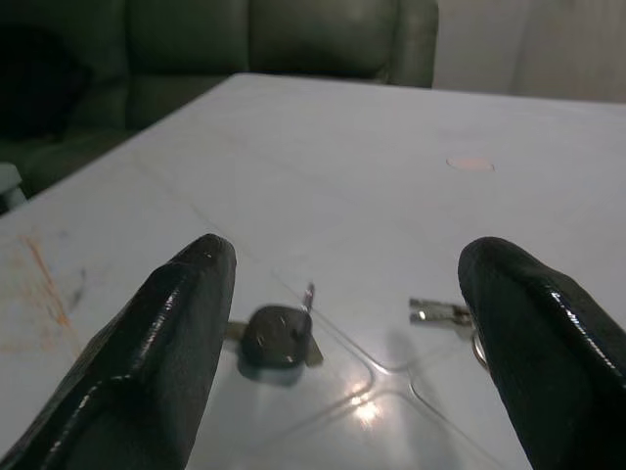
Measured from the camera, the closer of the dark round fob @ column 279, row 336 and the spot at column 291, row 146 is the dark round fob @ column 279, row 336.
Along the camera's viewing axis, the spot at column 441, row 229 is 12.2 in out.
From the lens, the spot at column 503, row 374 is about 3.2 in away.
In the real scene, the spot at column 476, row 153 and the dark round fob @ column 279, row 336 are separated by 14.1 in, point to point.
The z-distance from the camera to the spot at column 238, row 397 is 7.1 in.
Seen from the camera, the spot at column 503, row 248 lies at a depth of 3.6 in.
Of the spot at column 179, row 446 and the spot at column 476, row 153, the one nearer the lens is the spot at column 179, row 446.
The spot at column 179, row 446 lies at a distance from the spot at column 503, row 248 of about 3.0 in.
